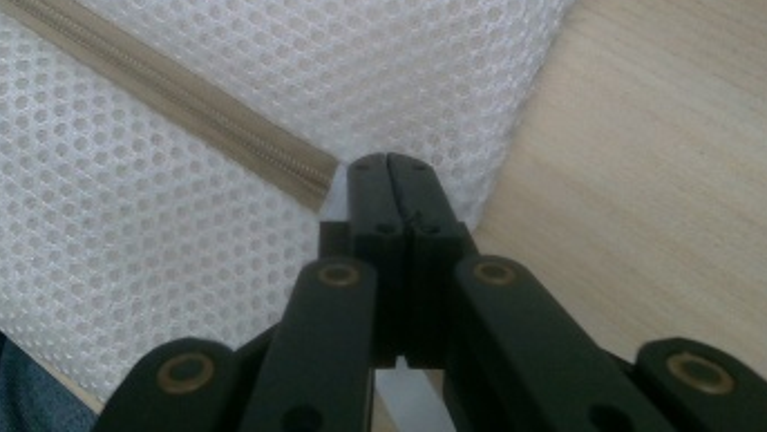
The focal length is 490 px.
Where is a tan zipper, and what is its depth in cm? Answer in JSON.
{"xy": [168, 88], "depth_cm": 10.5}
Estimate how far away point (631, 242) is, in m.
0.105
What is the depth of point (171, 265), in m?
0.103
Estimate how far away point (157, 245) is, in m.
0.103
